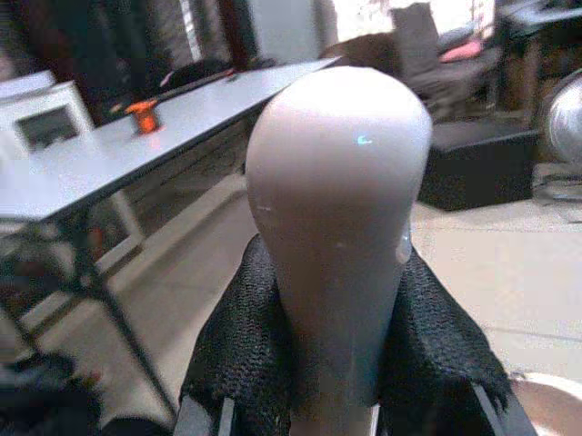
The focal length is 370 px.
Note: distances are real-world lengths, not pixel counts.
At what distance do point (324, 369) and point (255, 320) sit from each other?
1.5 cm

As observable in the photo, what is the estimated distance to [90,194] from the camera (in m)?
0.71

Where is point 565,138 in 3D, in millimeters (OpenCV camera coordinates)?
(1021, -308, 1388)

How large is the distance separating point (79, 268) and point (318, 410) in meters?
0.80

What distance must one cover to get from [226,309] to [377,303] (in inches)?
1.00

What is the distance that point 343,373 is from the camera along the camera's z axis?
6.5 centimetres

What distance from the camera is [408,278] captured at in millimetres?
68

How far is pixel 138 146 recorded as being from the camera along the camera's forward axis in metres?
0.95

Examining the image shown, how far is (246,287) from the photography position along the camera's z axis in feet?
0.22

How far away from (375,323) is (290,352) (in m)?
0.02

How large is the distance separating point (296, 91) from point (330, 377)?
0.164 feet

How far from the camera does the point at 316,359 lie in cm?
6.4

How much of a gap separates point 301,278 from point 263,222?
10mm

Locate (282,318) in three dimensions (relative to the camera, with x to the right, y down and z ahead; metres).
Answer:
(-0.002, 0.017, 0.064)

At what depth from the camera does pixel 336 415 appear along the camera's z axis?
0.07 m

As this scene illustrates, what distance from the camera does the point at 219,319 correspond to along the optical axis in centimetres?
6.3

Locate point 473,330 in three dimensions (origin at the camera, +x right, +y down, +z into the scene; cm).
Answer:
(3.0, 1.9, 6.2)

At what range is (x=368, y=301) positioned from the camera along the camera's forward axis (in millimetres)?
57
